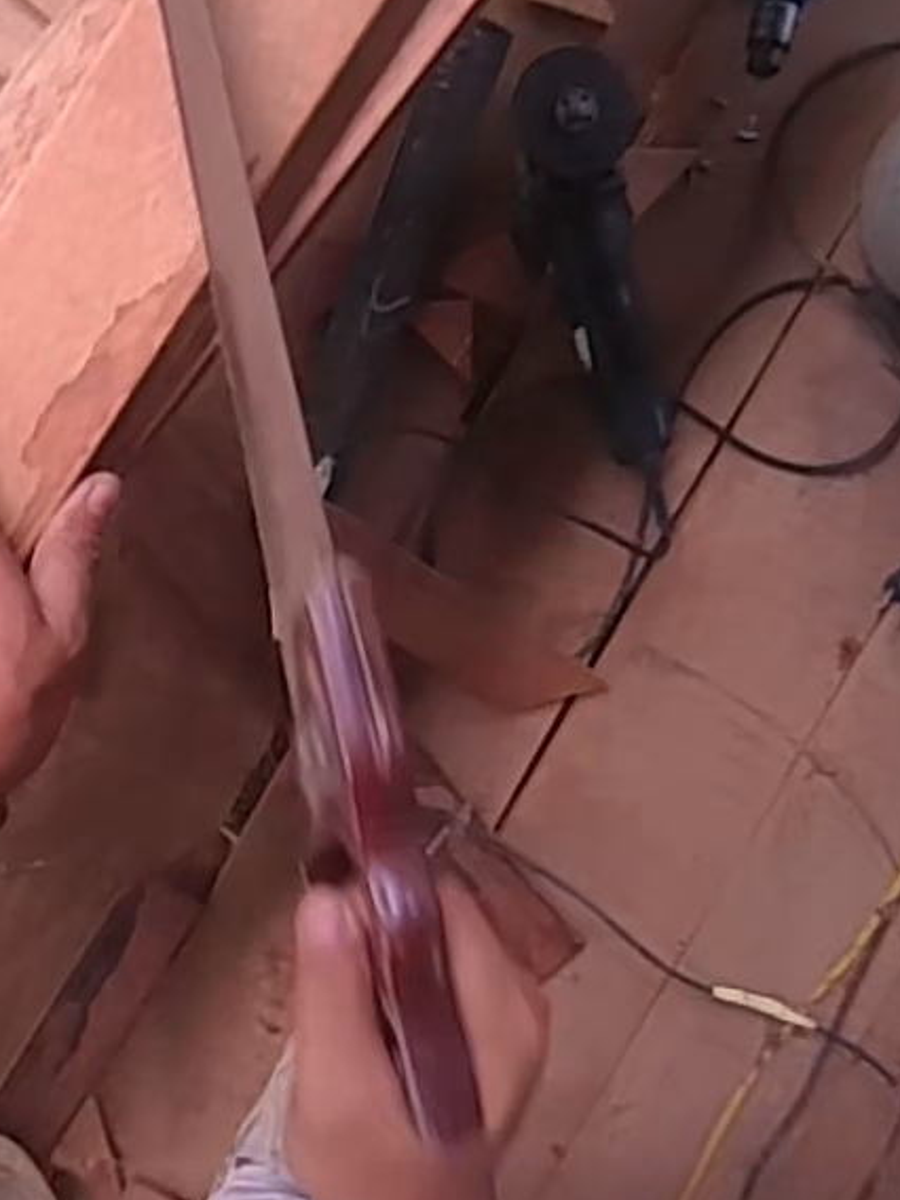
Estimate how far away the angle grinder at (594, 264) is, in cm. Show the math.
Endpoints: (588, 46), (628, 468)
True size: about 31.4 cm
Apparent size = sqrt((628 - 588)^2 + (468 - 46)^2) = 424 px
Focal length: about 1220 px
Distance from the camera = focal length * true size / apparent size = 1220 * 31.4 / 424 = 90.3 cm
